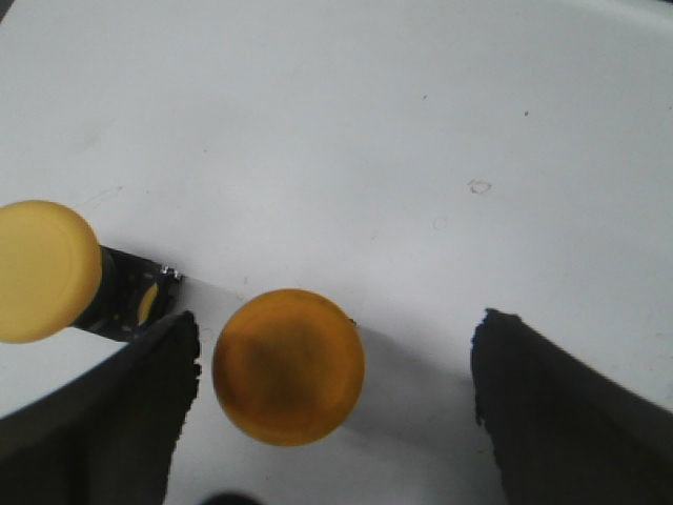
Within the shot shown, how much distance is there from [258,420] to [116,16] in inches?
8.20

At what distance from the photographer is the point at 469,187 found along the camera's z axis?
0.220m

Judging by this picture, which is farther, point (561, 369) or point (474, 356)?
point (474, 356)

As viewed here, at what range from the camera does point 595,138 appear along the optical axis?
0.225m

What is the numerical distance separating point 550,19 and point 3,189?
0.255 meters

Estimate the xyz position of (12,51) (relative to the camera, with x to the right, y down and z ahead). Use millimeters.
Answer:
(-151, -83, 241)

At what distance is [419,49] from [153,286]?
156 mm

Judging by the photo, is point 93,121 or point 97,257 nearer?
point 97,257

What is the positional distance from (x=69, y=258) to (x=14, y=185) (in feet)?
0.371

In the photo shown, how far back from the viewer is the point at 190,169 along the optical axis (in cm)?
22.4

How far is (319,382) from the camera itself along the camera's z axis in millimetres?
128

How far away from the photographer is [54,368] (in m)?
0.203

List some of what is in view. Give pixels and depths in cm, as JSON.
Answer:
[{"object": "yellow button", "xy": [288, 365], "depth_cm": 12.9}, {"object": "white table", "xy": [368, 125], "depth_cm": 22.9}]

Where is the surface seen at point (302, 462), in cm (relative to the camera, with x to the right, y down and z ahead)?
(-1.3, 8.7, 19.3)

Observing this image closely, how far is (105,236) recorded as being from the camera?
21.6 cm

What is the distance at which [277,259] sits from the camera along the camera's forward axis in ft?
0.700

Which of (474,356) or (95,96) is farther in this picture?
(95,96)

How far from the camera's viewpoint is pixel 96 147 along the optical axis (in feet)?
0.746
